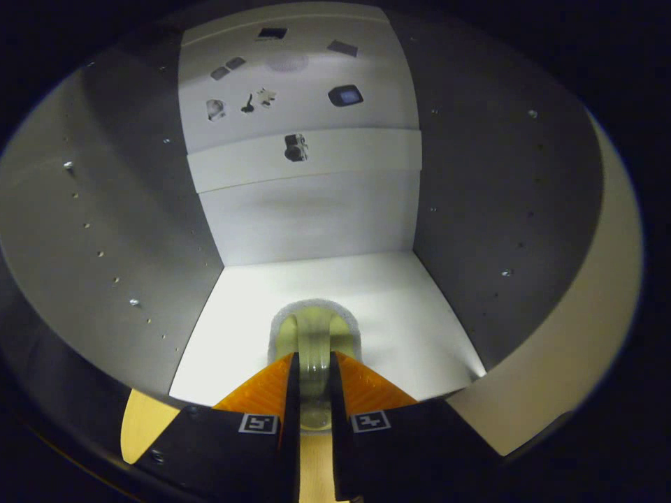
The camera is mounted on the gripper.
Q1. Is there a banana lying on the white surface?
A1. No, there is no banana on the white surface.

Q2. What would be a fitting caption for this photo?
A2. A gripper with orange fingers holds a clear object in front of a white shelf with dark side panels.

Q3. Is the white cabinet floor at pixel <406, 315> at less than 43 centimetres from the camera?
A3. yes

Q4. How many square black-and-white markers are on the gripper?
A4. There are two square markers on the gripper.

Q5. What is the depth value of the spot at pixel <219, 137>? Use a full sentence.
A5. In camera coordinates, the spot at pixel <219, 137> has a depth of 26.3 centimetres.

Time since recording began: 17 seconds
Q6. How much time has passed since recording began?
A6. 17 seconds

